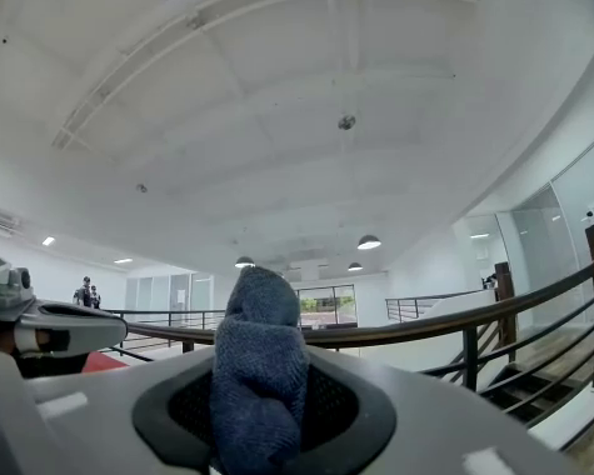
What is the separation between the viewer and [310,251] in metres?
7.193

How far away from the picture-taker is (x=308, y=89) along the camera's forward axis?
2.044m

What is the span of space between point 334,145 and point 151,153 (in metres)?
3.045

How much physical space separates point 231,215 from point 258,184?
4.388ft

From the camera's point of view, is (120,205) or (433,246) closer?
(120,205)

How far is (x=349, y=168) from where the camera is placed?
3.596 m

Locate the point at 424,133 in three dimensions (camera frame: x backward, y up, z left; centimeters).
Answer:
(-281.8, 180.1, -221.9)

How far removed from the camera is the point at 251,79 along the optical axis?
185.8cm

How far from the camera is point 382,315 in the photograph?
7.253 m

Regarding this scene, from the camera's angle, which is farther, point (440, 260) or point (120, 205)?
point (440, 260)

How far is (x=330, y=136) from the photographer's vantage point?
9.561ft

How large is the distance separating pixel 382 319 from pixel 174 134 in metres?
8.767

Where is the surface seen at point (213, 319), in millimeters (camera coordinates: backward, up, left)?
(-5370, -2653, 2675)

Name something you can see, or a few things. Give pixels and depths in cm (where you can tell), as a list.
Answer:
- handrail (428, 331): 61.8 cm
- cloth (259, 351)

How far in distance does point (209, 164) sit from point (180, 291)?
496.2cm

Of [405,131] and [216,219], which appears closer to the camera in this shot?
[405,131]

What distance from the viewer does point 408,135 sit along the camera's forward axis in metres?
2.895

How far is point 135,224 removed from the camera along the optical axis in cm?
290.1
